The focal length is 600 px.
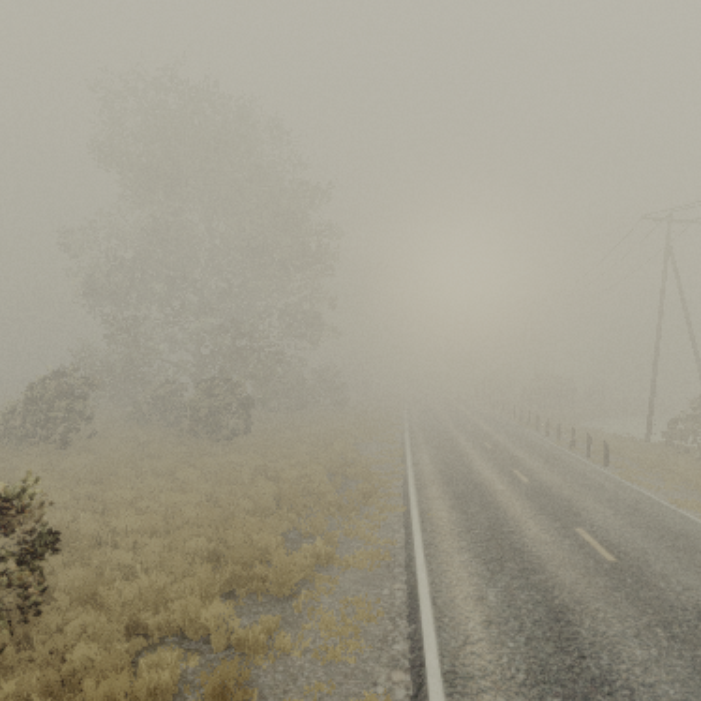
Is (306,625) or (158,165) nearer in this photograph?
(306,625)

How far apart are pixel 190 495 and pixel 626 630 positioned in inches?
410

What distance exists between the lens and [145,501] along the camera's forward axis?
47.5 ft

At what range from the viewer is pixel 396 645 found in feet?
26.4

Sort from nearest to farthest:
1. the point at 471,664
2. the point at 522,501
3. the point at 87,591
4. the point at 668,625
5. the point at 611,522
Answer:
the point at 471,664 < the point at 668,625 < the point at 87,591 < the point at 611,522 < the point at 522,501

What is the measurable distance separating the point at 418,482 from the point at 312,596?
9.03m

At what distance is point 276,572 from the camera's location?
9657 millimetres

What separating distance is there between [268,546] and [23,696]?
5.27m

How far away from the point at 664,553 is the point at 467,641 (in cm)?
592

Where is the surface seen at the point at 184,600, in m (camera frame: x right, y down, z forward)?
(-2.28, 3.53, 8.57)

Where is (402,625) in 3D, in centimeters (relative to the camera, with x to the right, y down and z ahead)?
(78, 403, 866)

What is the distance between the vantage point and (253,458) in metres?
20.3

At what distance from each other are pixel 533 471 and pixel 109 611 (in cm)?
1512

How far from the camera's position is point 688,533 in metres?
13.1

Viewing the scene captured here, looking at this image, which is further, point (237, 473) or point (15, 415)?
point (15, 415)

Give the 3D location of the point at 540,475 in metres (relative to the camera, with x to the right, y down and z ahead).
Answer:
(6.43, 4.23, 19.57)

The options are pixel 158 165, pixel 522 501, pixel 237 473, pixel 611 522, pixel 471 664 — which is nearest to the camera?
pixel 471 664

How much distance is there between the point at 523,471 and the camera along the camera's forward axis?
2016 centimetres

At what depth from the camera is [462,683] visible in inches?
267

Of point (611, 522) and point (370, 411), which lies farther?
point (370, 411)

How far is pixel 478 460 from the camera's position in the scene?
22.4m
